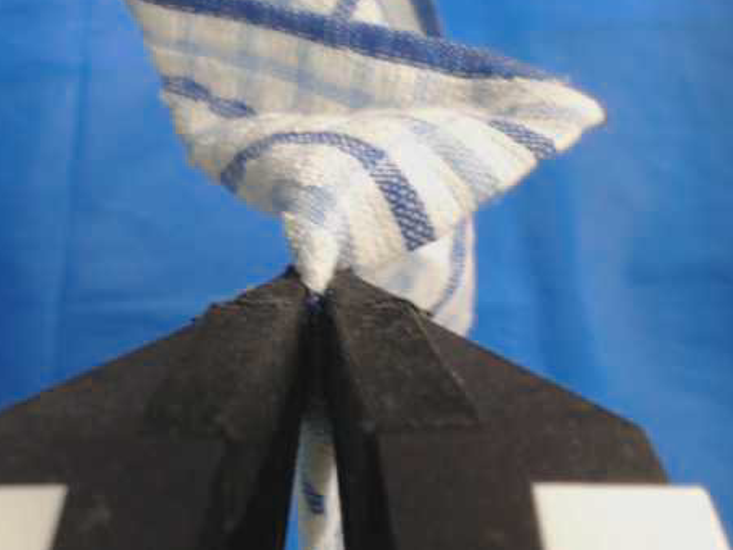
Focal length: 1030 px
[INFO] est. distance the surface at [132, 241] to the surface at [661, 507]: 0.571 metres
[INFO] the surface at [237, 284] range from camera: 0.612 metres
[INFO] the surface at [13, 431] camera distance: 0.093 metres
